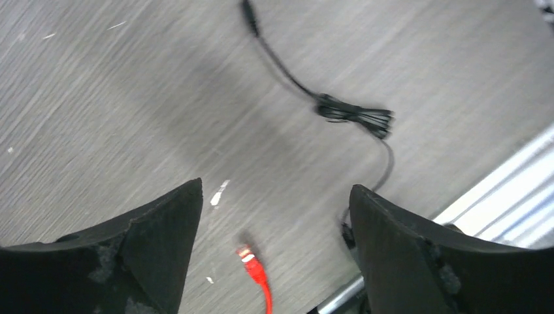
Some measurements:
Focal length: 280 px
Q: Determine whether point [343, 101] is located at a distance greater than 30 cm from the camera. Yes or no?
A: no
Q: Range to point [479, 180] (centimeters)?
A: 25.1 cm
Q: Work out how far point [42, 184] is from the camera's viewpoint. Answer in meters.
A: 0.233 m
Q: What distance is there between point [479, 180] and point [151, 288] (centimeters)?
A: 27.4 cm
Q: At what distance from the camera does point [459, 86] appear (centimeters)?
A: 22.7 cm
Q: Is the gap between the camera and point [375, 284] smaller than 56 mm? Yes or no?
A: no
